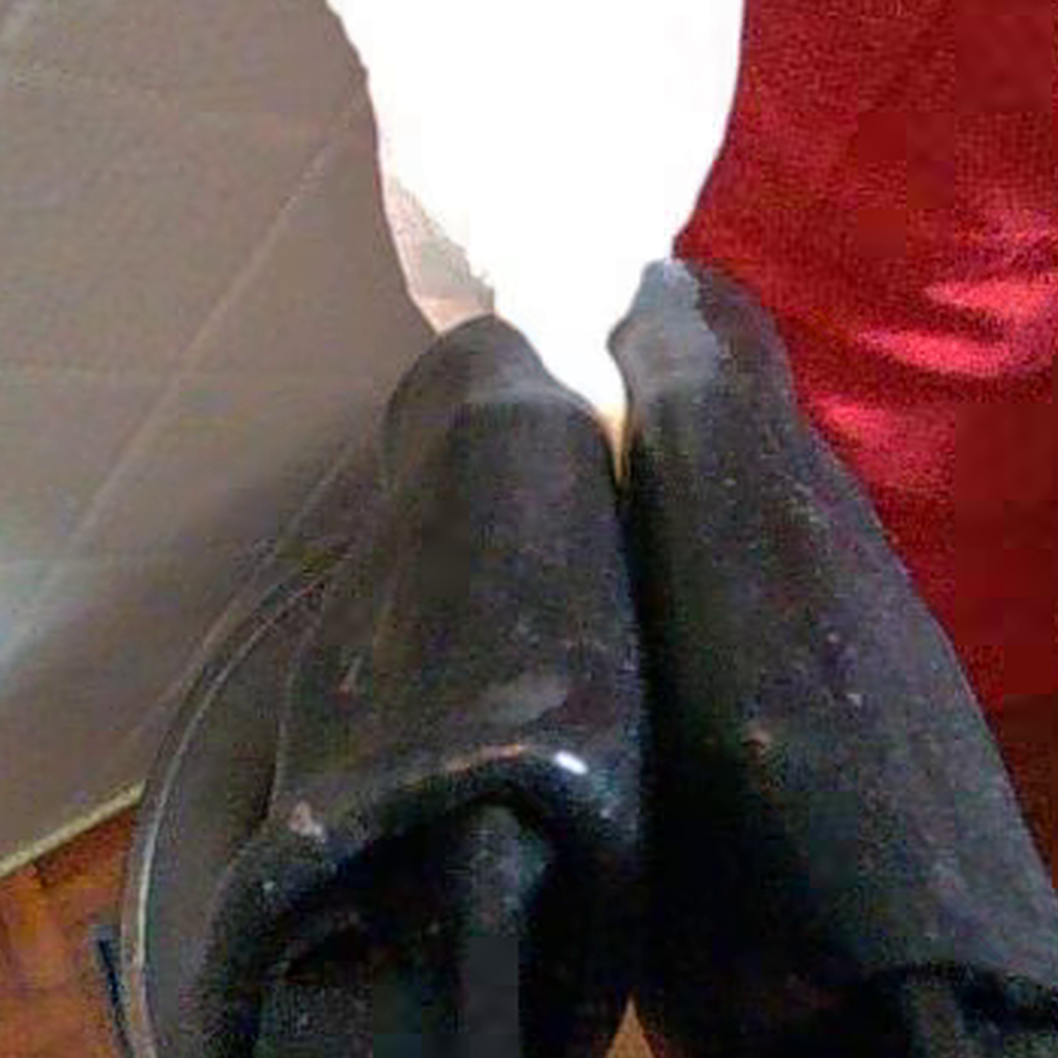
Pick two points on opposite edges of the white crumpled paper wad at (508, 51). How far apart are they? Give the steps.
Actual size ~ 3.3 cm
Edges: (342, 30), (736, 82)
Size in pixels = sqrt((736 - 342)**2 + (82 - 30)**2) = 397 px
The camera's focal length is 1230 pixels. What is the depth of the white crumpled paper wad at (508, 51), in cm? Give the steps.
Depth = focal length * actual size / size in pixels = 1230 * 3.3 / 397 = 10.2 cm
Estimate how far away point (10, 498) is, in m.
0.41
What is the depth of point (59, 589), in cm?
47.1
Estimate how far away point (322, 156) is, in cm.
35.6
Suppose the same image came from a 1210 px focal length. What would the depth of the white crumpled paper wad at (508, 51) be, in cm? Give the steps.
Depth = focal length * actual size / size in pixels = 1210 * 3.3 / 397 = 10.1 cm
